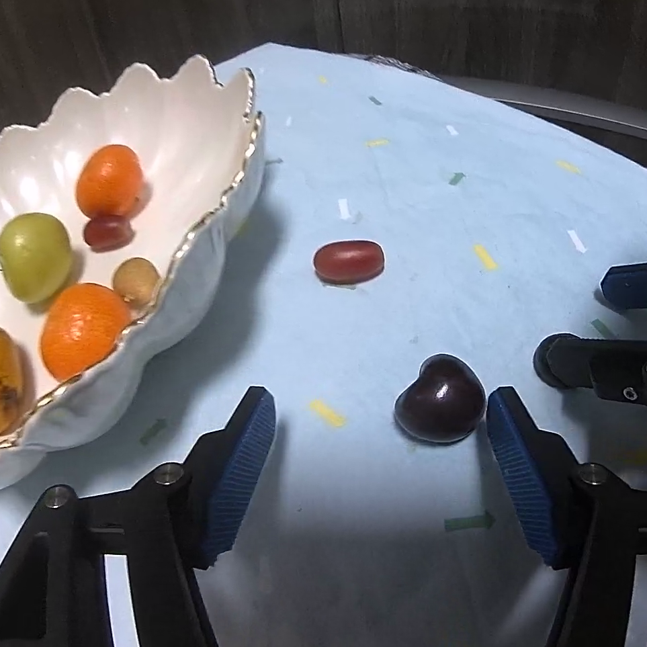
I'd like the distance from the camera to the dark cherry at (441, 399).
Answer:
12.4 cm
I'd like the distance from the camera to the red oblong fruit at (348, 261).
Answer:
17.4 cm
I'd like the distance from the camera to the desk at (454, 154).
Answer:
23.2 cm
I'd like the distance from the camera to the green round fruit at (34, 256).
Answer:
15.2 cm
What does the red oblong fruit at (348, 261) measure across?
Answer:
2.0 cm
need distance the desk at (454, 154) to the red oblong fruit at (348, 261)
Answer:
10.6 cm
What is the true length of the red oblong fruit at (348, 261), not its size in pixels?
Answer:
3.1 cm
